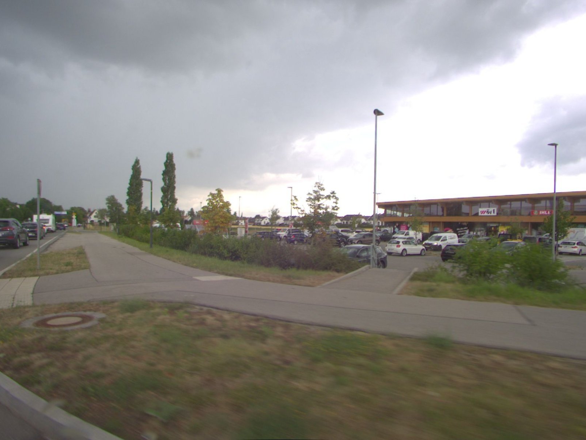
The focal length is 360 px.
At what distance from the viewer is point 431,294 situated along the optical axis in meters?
7.95

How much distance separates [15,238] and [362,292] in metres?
20.1

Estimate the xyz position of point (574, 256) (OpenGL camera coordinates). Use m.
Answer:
(27.26, -3.45, -35.78)

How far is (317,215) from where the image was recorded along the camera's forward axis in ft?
56.0

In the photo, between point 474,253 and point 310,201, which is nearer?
point 474,253

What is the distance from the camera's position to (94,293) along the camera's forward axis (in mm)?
7198

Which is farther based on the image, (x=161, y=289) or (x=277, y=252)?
(x=277, y=252)

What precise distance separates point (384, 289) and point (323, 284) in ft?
4.92

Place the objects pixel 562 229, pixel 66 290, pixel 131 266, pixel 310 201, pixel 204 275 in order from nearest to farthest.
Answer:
pixel 66 290 < pixel 204 275 < pixel 131 266 < pixel 310 201 < pixel 562 229

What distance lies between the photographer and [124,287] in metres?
7.87

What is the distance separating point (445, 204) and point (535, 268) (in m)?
75.2

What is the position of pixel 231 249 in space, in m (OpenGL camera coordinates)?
(-3.15, -1.45, -18.28)

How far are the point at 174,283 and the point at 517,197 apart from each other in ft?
233

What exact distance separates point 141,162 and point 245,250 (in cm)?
6697

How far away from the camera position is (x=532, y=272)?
9991 millimetres

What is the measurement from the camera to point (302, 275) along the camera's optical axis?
10.1 metres

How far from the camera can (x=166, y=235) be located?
31255 millimetres

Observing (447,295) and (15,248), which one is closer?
(447,295)

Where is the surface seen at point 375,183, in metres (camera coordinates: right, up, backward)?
(4.25, 1.79, -18.70)

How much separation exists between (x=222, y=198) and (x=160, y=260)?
45.0 ft

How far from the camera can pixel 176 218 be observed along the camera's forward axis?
131ft

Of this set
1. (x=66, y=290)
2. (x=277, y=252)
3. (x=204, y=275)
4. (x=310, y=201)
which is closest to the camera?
(x=66, y=290)

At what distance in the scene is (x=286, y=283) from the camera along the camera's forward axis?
924cm
